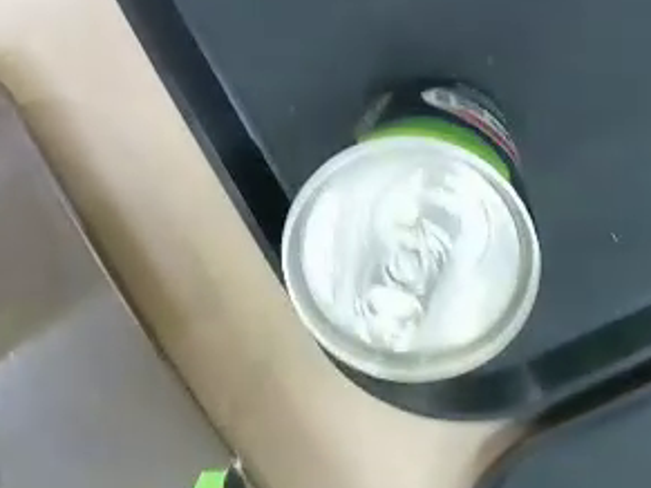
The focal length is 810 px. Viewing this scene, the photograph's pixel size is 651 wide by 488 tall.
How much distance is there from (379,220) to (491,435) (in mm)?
173

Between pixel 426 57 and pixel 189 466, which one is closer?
pixel 426 57

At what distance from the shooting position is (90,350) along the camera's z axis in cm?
31.8

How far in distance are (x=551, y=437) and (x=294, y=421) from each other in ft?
0.334

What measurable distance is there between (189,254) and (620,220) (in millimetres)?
158

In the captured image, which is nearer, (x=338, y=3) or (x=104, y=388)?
(x=338, y=3)

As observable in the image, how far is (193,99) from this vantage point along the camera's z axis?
0.273 metres

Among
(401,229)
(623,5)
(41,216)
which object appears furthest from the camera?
(41,216)

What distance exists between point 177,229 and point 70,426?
0.346ft

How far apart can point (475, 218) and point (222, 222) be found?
0.151 metres

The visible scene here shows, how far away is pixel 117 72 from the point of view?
28.2 centimetres

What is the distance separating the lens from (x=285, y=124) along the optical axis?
27.6 centimetres

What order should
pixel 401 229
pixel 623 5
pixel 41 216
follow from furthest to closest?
1. pixel 41 216
2. pixel 623 5
3. pixel 401 229

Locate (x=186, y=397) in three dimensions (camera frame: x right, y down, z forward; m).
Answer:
(-0.056, 0.061, 0.316)

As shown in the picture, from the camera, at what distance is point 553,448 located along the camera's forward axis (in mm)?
301

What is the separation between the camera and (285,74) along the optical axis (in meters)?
0.270

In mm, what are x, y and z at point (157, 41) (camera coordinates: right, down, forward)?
(-59, -69, 269)

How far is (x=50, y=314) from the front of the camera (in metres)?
0.315

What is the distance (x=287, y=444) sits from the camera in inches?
12.61

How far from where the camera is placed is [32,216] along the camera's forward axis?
0.302 metres

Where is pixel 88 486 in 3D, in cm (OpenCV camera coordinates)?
(-10.8, 10.7, 34.2)

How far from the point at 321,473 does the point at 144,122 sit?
156mm

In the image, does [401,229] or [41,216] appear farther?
[41,216]
